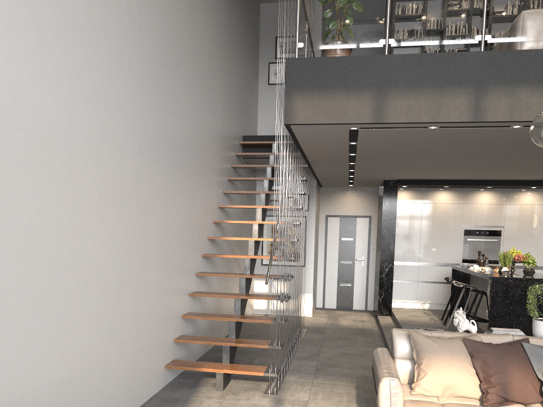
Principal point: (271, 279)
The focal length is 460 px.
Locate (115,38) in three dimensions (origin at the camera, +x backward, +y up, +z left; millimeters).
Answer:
(-3567, 1846, 1196)

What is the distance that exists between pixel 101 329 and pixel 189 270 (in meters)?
1.99

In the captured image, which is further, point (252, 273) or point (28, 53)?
point (252, 273)

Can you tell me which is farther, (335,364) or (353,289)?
(353,289)

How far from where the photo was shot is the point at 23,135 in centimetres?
260

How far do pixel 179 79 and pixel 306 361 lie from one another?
11.9 feet

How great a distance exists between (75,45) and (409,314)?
22.2ft

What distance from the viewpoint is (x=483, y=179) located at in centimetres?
813

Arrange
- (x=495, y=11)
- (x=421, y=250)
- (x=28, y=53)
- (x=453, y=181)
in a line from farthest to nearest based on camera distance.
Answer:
(x=421, y=250), (x=453, y=181), (x=495, y=11), (x=28, y=53)

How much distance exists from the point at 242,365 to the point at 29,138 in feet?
9.89

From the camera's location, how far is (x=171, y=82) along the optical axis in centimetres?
468

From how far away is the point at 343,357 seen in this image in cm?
616

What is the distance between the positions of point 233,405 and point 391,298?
5.13m

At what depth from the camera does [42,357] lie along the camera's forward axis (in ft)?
9.35

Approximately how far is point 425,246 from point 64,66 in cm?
728

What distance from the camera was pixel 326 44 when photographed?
4343 millimetres

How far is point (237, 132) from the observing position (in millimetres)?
7475

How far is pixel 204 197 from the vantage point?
233 inches

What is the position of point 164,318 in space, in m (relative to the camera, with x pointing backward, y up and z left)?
(-4.75, -0.40, 1.10)

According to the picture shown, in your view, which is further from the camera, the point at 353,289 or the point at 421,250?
the point at 353,289

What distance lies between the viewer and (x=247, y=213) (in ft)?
27.6

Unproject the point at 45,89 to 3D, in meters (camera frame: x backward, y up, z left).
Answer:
(-2.78, 1.14, 1.35)

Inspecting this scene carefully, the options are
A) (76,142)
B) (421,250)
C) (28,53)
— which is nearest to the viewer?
(28,53)
